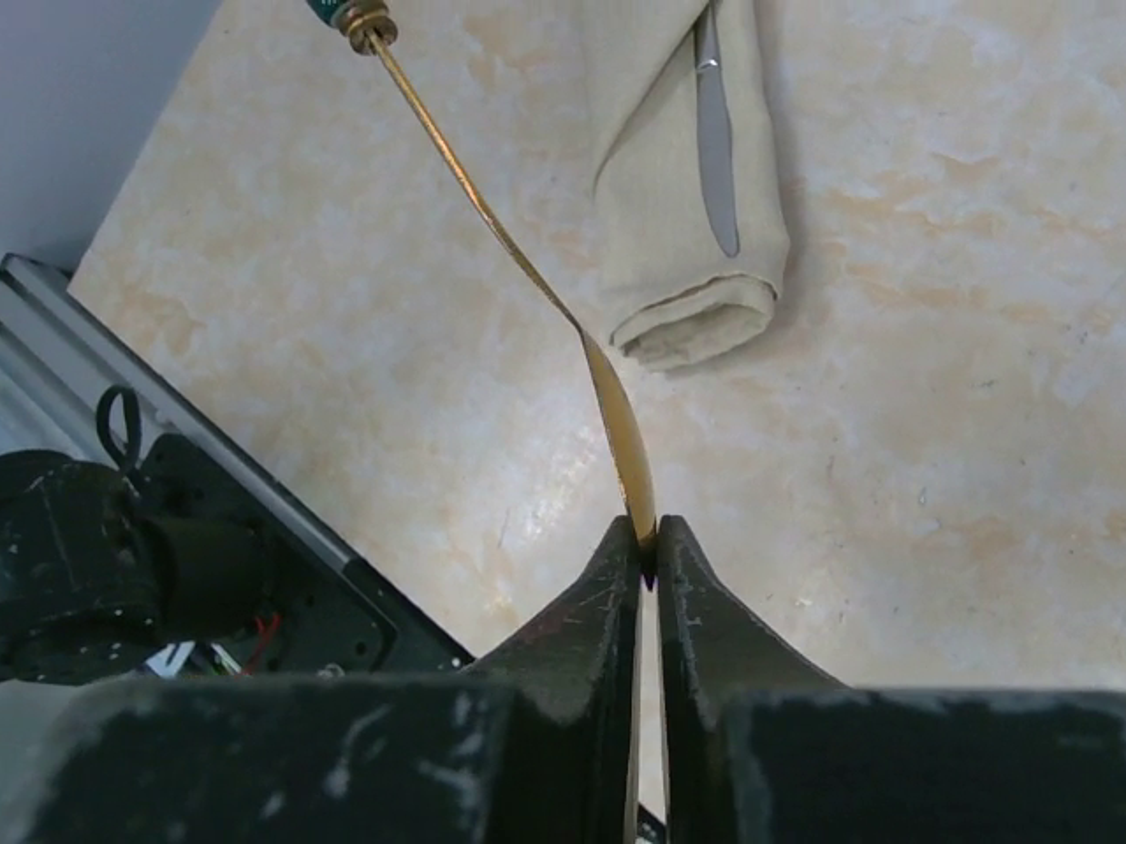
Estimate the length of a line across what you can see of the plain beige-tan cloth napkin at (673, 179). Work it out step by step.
Actual size ≈ 8.4 cm
Edge pixels: (593, 188), (775, 168)
Size in pixels = √((775 - 593)² + (188 - 168)²) = 183 px
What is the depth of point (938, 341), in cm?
31.3
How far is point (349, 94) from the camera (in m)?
0.435
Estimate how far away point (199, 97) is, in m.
0.475
